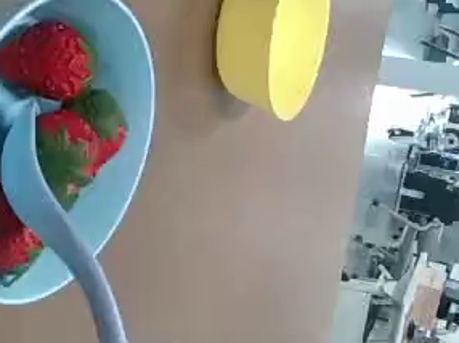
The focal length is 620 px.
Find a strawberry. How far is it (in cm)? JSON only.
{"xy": [48, 63], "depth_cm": 23.6}
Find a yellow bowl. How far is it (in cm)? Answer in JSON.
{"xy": [273, 20], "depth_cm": 39.1}
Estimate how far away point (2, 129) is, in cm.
25.3
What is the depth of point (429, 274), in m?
2.75
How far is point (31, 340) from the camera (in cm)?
32.2
